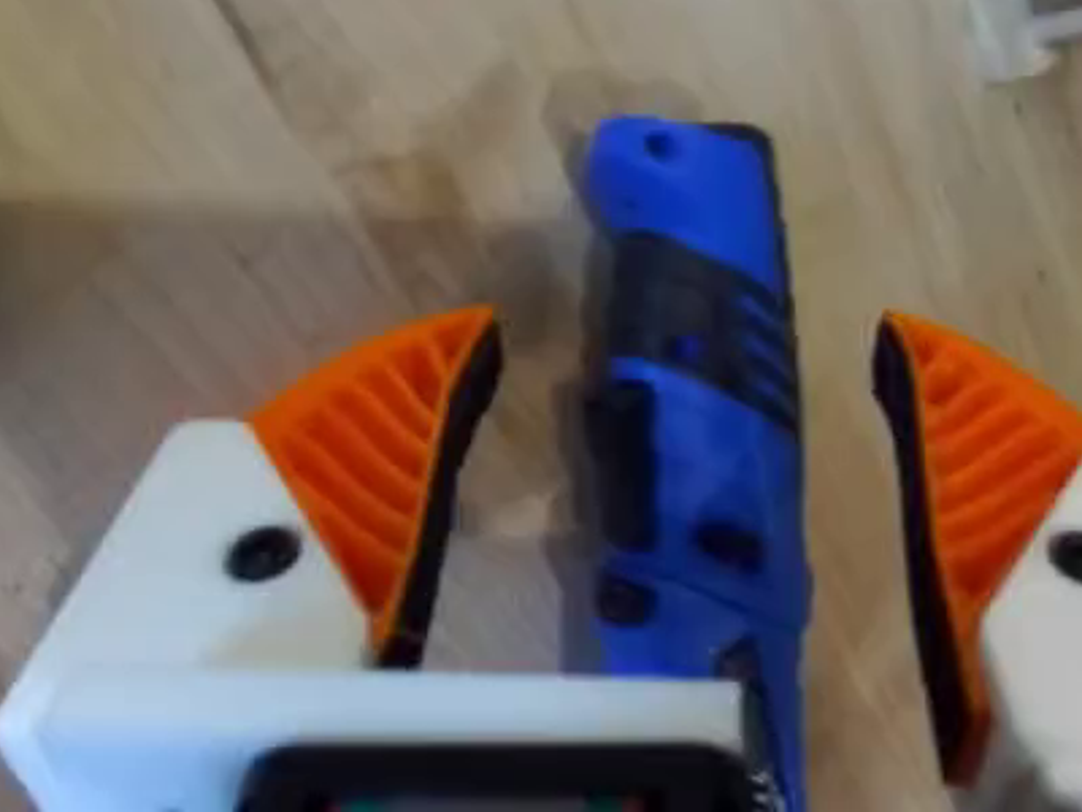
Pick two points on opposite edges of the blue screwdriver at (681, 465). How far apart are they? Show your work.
Real size ~ 4.4 cm
Edges: (590, 469), (798, 460)
Apparent size = sqrt((798 - 590)**2 + (469 - 460)**2) = 208 px
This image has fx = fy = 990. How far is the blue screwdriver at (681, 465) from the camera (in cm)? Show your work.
Depth = focal length * real size / apparent size = 990 * 4.4 / 208 = 20.9 cm
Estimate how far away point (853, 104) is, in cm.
27.7
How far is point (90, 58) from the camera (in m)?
0.172
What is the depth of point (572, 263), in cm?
22.9
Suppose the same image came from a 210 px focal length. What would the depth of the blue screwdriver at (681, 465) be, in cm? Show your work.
Depth = focal length * real size / apparent size = 210 * 4.4 / 208 = 4.4 cm
